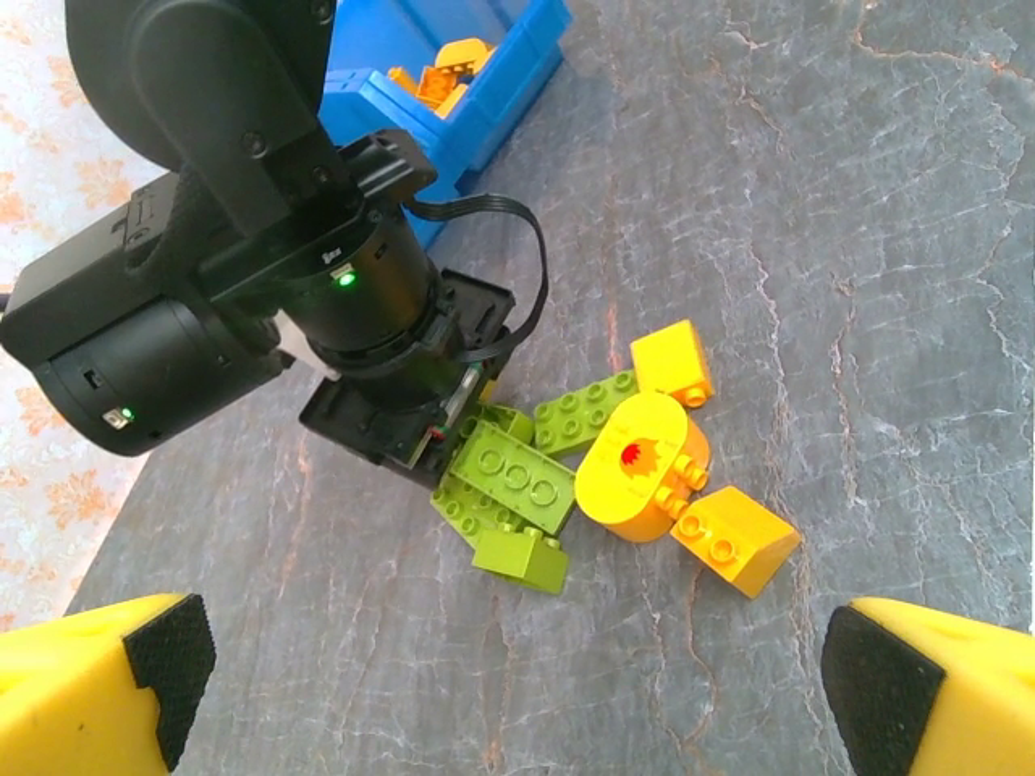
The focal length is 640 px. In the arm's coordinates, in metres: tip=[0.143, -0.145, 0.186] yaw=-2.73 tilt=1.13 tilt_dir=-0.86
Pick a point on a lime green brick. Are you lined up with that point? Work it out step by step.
Lime green brick: pixel (529, 558)
Going straight down, the gripper lands at: (810, 732)
Error right in the image ~ -0.094 m
Error up in the image ~ 0.073 m
Image right, in the arm's axes = (cos(yaw), sin(yaw)) = (cos(-2.73), sin(-2.73)) = (-0.916, -0.400)
Image up, in the arm's axes = (-sin(yaw), cos(yaw)) = (0.400, -0.916)
Move = error right * image right + error up * image up = -0.094 * (-0.916, -0.400) + 0.073 * (0.400, -0.916) = (0.115, -0.029) m
Goal = tip + move = (0.143, -0.145) + (0.115, -0.029) = (0.258, -0.174) m
Distance to move = sqrt(0.115**2 + (-0.029)**2) = 0.119 m
Lined up (within 0.02 m)? 0.119 >= 0.02, so no
